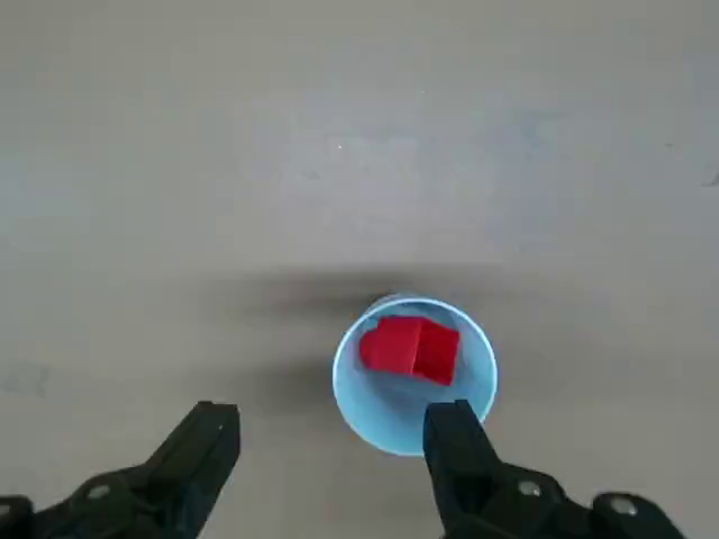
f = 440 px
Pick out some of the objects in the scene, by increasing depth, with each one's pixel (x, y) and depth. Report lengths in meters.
1. red block: [417, 346], 0.229 m
2. light blue cup: [387, 411], 0.238 m

